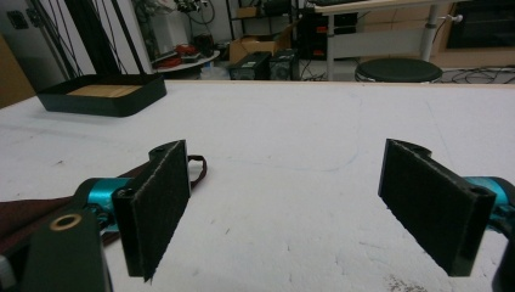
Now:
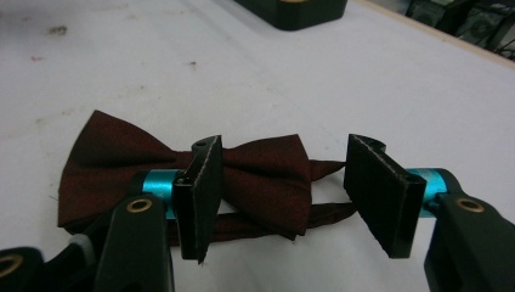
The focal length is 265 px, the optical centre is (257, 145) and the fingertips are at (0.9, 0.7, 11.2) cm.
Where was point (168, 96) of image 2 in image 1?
[48, 188]
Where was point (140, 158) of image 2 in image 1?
[43, 213]
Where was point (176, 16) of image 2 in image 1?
[26, 141]
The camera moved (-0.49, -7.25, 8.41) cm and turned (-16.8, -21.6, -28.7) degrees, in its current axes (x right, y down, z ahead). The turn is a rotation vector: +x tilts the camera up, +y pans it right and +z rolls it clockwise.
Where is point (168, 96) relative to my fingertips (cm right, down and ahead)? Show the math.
In image 1: (48, 188)
Lens distortion: small
Without the rotation = (48, 188) rotated by (16.8, 21.6, 28.7) degrees = (192, 43)
Shift in y = 43 - 96 = -53 px
Pixels from centre = 43 - 145 = -102 px
Depth = (focal length * move down - pixels from centre * move ahead) / shift = (265 * (-7.25) - (-102) * 8.41) / (-53) = (-1921.25 - (-857.82)) / (-53) = -1063.43 / (-53) = 20.1 cm
Right of the camera = (x - centre x) * depth / focal length = (168 - 257) * 20.1 / 265 = -6.8 cm
Down from the camera = (y - centre y) * depth / focal length = (96 - 145) * 20.1 / 265 = -3.7 cm
Offset = (right, down, depth) - fingertips = (-6.8, -3.7, 20.1) - (0.9, 0.7, 11.2) = (-7.7, -4.4, 8.9) cm
Between the fingers? no
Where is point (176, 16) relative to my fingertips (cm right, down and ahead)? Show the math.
In image 1: (26, 141)
Lens distortion: small
Without the rotation = (26, 141) rotated by (16.8, 21.6, 28.7) degrees = (190, -6)
Shift in y = -6 - 16 = -22 px
Pixels from centre = -6 - 145 = -151 px
Depth = (focal length * move down - pixels from centre * move ahead) / shift = (265 * (-7.25) - (-151) * 8.41) / (-22) = (-1921.25 - (-1269.91)) / (-22) = -651.34 / (-22) = 29.6 cm
Right of the camera ~ -9.1 cm
Down from the camera ~ -14.5 cm
Offset = (right, down, depth) - fingertips = (-9.1, -14.5, 29.6) - (0.9, 0.7, 11.2) = (-10.0, -15.2, 18.4) cm
Between the fingers? no
